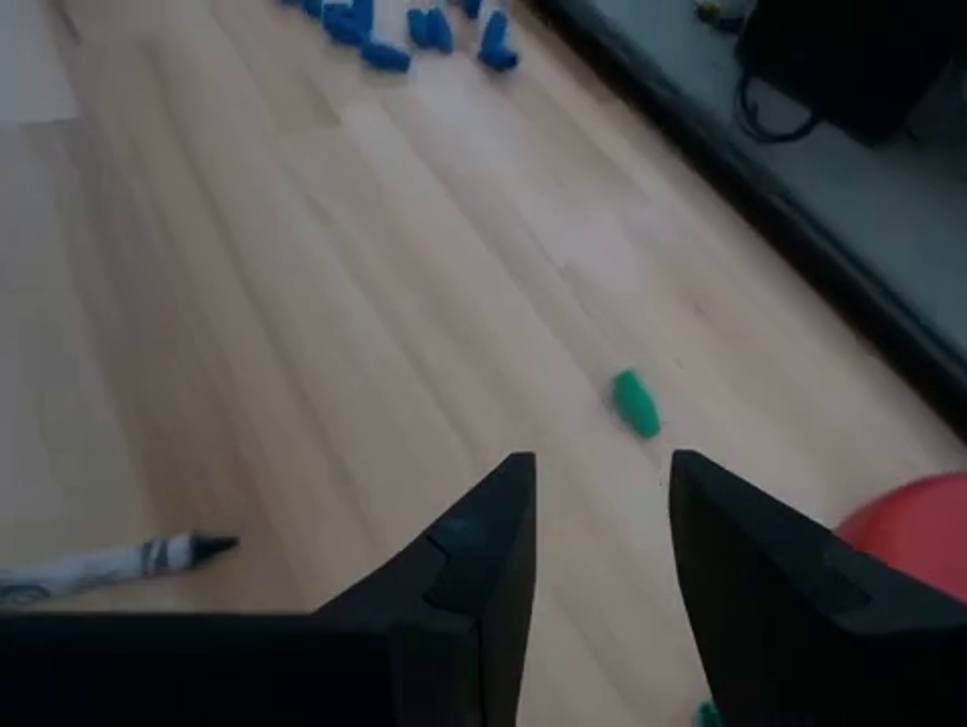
- gripper advance needed to reach the grey crayon seen at x=13, y=588: 3 centimetres
- left-right and up-down from the gripper's centerline to the grey crayon seen at x=13, y=588: 14 centimetres to the left; 5 centimetres down
